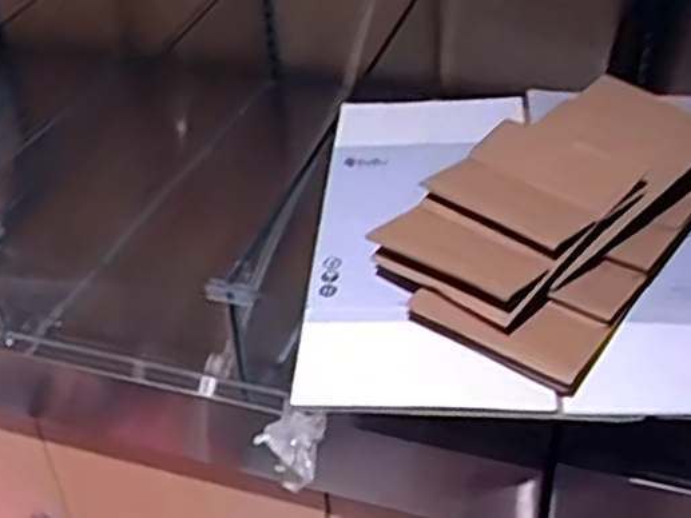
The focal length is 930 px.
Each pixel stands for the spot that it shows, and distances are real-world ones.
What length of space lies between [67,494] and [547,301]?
2.416 feet

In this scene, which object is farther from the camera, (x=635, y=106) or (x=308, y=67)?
(x=308, y=67)

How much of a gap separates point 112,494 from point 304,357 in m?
0.492

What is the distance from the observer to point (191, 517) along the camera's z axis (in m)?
1.158

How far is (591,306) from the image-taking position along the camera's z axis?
0.767m

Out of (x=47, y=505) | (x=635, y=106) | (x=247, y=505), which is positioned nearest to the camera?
(x=635, y=106)

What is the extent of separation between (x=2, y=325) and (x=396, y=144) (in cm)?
48.5

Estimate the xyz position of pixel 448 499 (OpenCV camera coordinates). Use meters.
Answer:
(0.098, 0.230, 0.887)

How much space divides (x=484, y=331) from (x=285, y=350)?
310mm

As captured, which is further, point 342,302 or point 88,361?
point 88,361

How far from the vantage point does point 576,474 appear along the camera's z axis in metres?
0.835

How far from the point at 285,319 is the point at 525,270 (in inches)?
12.74

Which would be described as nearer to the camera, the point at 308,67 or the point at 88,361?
the point at 88,361

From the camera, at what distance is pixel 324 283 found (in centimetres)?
85.4

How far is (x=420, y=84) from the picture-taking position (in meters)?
1.602

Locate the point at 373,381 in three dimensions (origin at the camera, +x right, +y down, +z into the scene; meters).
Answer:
(0.024, 0.106, 0.808)

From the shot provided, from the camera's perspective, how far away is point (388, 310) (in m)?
0.805

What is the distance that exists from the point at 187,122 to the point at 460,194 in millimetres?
1331

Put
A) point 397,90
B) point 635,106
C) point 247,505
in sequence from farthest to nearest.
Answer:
point 397,90
point 247,505
point 635,106

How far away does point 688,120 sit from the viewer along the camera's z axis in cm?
89.4

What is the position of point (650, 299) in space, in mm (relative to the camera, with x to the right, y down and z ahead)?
(253, 34, 776)

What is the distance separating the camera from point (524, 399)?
0.730m

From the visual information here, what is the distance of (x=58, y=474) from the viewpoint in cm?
117.5
